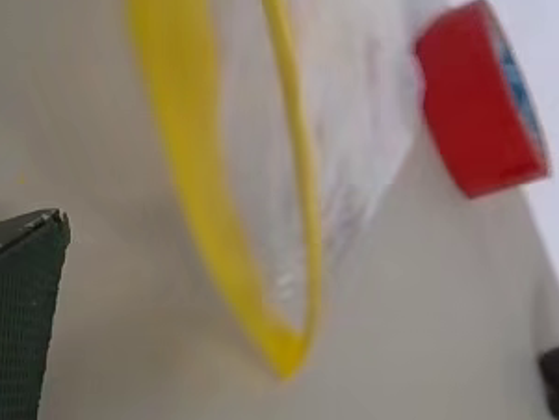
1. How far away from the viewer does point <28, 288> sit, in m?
0.085m
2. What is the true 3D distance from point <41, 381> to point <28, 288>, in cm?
1.3cm
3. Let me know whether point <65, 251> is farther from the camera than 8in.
no
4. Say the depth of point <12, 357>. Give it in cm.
7.9cm
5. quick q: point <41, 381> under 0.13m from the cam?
yes
